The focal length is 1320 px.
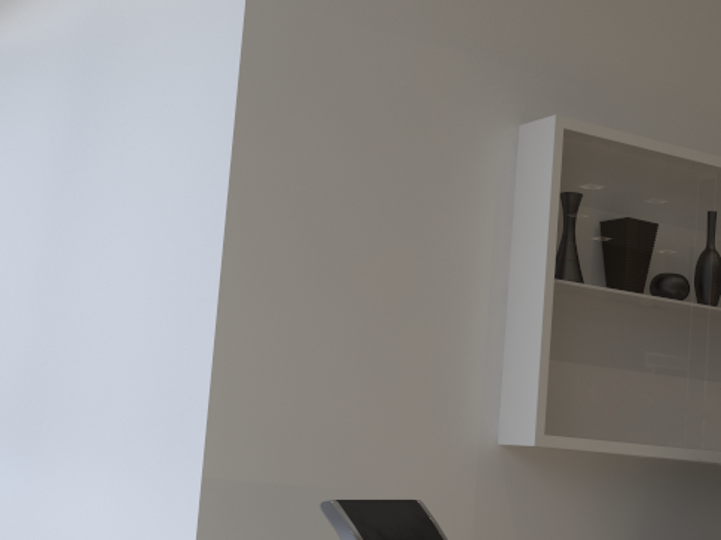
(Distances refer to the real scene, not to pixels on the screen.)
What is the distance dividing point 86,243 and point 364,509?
1817mm

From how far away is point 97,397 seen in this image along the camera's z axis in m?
3.99

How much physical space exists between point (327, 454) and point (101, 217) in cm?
124

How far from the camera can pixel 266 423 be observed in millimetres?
3344

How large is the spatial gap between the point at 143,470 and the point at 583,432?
122cm

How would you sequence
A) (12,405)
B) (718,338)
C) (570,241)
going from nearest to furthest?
(570,241)
(718,338)
(12,405)

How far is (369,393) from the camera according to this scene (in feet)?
11.5

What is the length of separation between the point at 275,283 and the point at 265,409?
1.07 ft

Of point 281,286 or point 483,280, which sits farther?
point 483,280

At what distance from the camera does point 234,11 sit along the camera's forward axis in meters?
3.47

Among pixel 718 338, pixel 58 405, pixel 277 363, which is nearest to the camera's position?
pixel 277 363

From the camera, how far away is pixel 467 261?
3699 mm

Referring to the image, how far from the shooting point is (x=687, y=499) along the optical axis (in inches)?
159

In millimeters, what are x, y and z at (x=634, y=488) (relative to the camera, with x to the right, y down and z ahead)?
(824, 658, 3935)

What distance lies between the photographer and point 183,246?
11.7ft

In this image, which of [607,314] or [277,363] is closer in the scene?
[277,363]

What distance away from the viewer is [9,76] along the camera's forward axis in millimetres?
5474

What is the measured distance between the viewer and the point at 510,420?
3659 millimetres

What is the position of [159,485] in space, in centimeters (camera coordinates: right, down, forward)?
(-53, 57, 347)

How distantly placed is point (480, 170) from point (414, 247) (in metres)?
0.32

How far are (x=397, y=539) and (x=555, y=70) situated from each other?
1.65m

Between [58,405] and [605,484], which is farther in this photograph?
[58,405]

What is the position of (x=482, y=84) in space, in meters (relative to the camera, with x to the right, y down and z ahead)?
(0.35, -0.53, 3.78)
